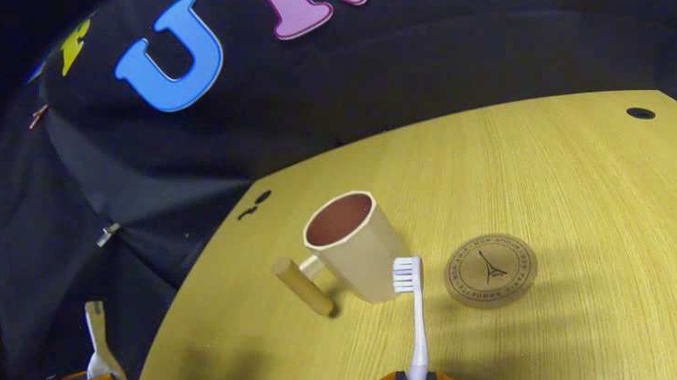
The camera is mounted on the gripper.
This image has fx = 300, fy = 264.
Q1. What's the distance to the coaster at 491,270 from the camera position (mm)? Roughly is fine. Digits only.
A1. 250

Q2. For this photo, is the cup at 352,247 or pixel 598,78 closer to the camera?
A2. cup at 352,247

Q3. How far is it from the wooden table at 642,279 over to pixel 451,276 (mm)? Roughly is fine. Digits only.
A3. 194

Q4. How far off is pixel 451,276 from whoever took this picture (mm)? Roughly is fine. Digits only.
A4. 271

